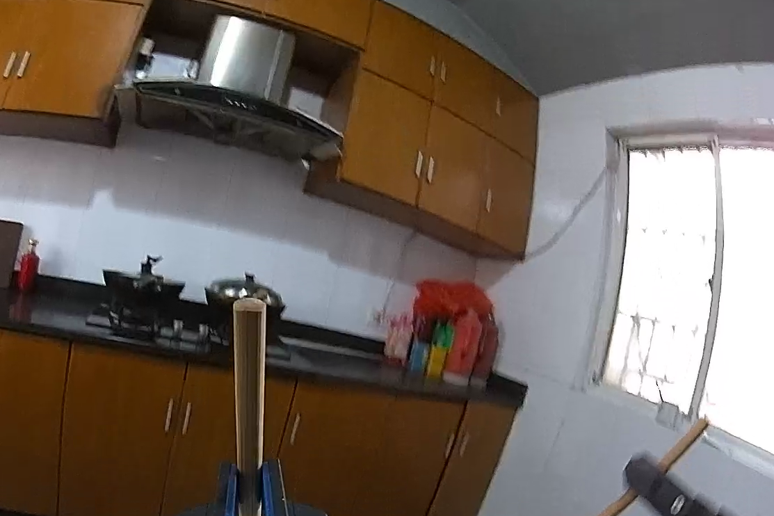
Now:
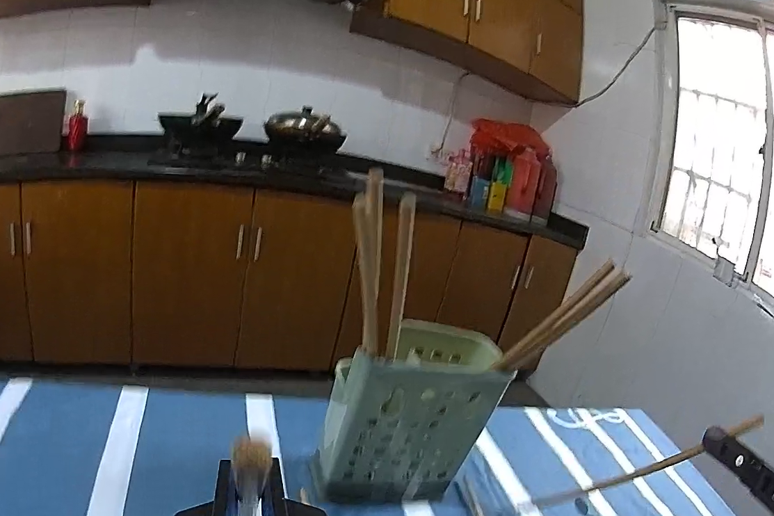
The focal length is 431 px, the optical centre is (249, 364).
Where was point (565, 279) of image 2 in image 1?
[502, 441]
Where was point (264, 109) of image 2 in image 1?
[209, 270]
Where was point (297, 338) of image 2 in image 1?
hidden
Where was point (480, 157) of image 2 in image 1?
[422, 322]
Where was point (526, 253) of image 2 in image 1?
[461, 420]
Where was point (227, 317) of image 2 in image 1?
[153, 485]
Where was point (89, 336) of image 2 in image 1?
[17, 485]
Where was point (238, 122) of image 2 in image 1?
[179, 287]
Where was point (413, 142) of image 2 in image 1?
[356, 306]
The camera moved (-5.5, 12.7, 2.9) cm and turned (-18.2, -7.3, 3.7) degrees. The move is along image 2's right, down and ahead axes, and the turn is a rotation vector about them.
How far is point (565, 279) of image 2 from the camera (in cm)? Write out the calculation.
In image 1: (502, 441)
Lens distortion: too large to triangulate
Depth ≈ 160.7 cm
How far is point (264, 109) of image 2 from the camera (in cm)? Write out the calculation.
In image 1: (209, 270)
Lens distortion: too large to triangulate
Depth ≈ 162.8 cm
